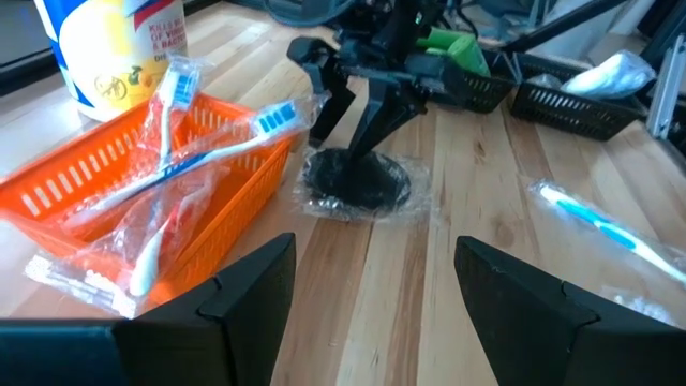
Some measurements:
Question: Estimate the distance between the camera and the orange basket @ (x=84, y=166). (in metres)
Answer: 0.217 metres

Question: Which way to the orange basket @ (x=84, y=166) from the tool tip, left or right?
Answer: left

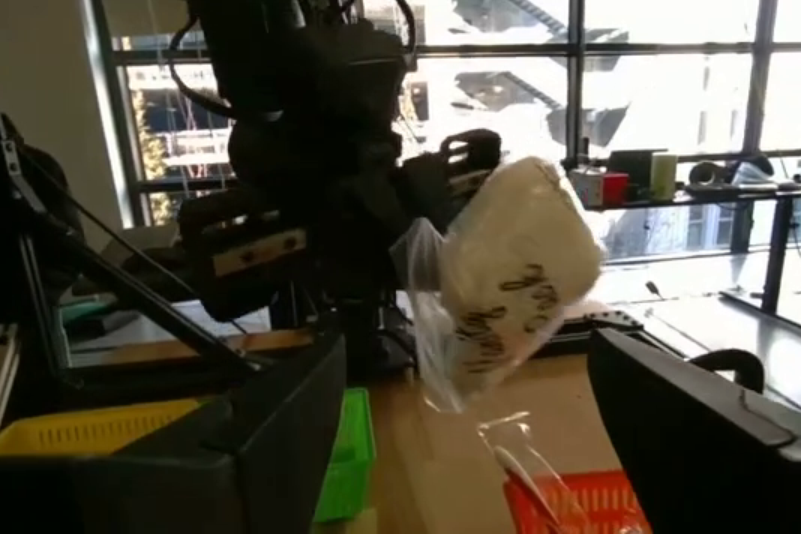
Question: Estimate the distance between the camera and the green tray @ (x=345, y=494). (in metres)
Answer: 0.361 metres

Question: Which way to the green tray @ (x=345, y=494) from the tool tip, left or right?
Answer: left

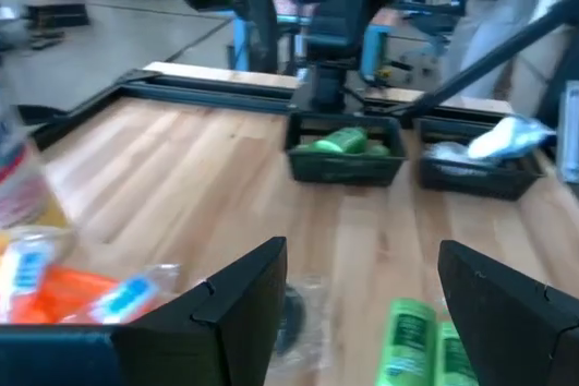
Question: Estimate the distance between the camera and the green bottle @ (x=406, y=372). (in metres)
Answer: 0.254 metres

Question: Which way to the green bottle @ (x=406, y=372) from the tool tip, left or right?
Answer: right

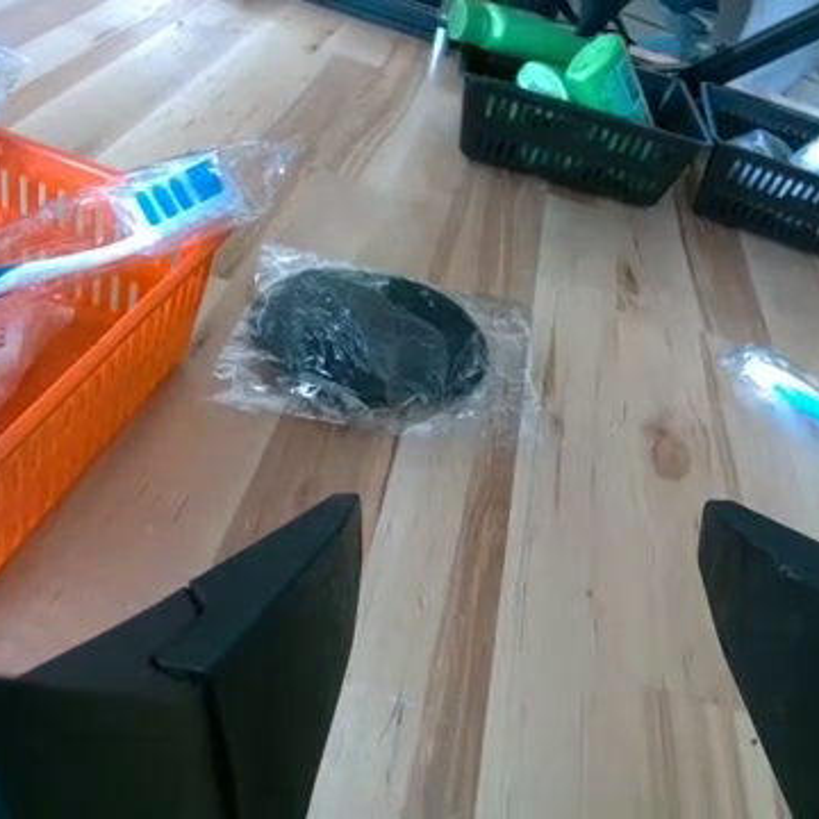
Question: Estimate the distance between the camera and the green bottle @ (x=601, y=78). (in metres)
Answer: 0.414 metres

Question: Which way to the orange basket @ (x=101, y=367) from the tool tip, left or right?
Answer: left

